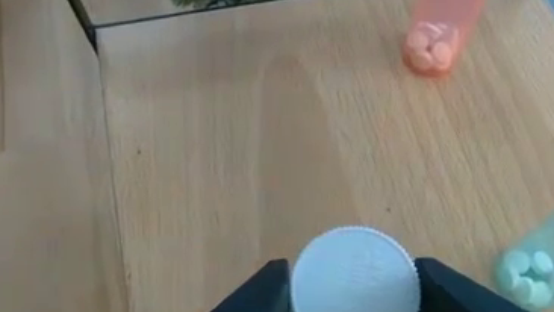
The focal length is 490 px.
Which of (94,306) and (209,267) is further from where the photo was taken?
(94,306)

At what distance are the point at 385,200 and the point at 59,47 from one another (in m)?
0.317

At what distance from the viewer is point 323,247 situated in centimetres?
9.8

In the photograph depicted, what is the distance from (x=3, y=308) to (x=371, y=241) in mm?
279

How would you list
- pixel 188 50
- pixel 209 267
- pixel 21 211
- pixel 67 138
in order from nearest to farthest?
pixel 209 267
pixel 188 50
pixel 21 211
pixel 67 138

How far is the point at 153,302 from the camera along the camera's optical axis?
153 millimetres

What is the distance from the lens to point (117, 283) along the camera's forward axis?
0.303 m

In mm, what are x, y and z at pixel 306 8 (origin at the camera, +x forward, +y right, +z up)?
(213, 13, 62)

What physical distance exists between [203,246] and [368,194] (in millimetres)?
60

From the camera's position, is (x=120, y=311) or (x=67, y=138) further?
(x=67, y=138)

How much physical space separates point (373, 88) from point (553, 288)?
3.80 inches

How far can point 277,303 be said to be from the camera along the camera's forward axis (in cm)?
8.2

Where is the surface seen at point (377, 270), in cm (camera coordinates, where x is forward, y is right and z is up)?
(9.5, 2.0, -2.3)

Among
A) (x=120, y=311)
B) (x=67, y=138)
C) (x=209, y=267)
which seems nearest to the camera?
(x=209, y=267)

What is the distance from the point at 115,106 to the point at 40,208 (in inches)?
6.95

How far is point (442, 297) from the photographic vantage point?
8.4 centimetres

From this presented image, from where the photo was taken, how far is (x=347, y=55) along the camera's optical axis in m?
0.201

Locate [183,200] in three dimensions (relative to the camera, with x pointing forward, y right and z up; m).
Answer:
(0.170, -0.031, -0.016)

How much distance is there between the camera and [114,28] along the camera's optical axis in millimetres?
207

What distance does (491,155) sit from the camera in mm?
179

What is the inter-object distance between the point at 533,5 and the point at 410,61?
0.070m

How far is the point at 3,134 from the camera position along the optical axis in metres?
0.355

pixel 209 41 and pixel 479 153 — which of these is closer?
pixel 479 153
